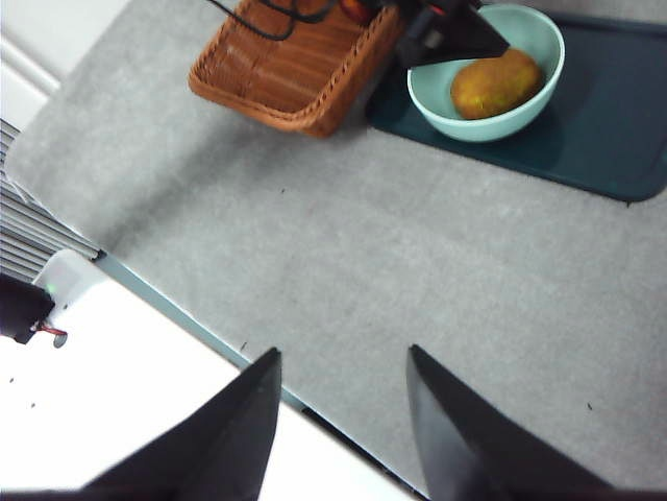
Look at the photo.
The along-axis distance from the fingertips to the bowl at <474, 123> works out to 0.27 metres.
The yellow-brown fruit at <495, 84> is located 0.33 metres from the end effector's fingertips.
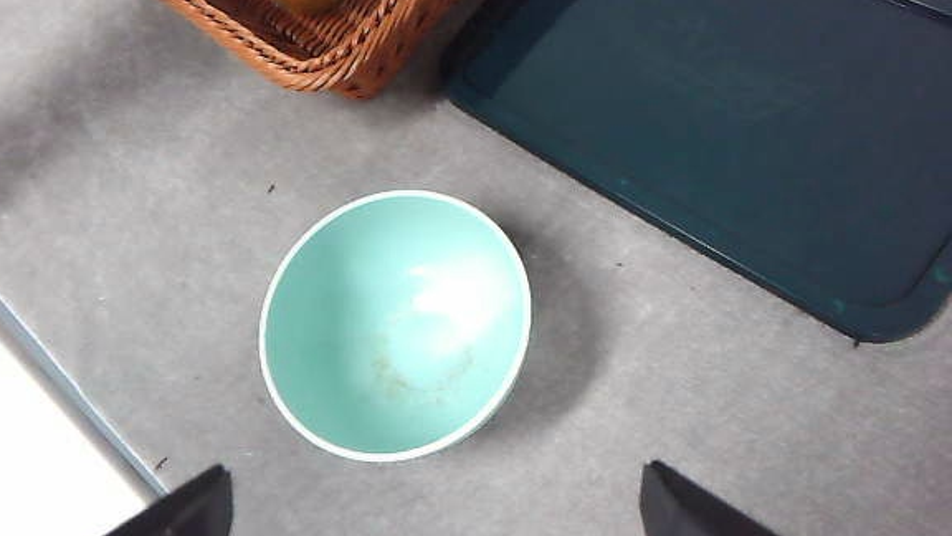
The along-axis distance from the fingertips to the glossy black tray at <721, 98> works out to 0.27 metres.
